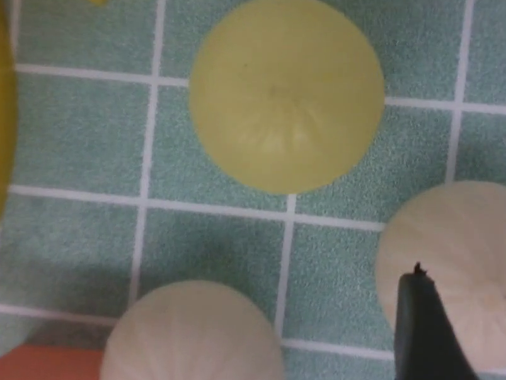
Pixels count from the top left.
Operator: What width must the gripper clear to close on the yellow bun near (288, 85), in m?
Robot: roughly 0.053 m
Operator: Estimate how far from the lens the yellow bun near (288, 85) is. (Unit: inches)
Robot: roughly 5.8 in
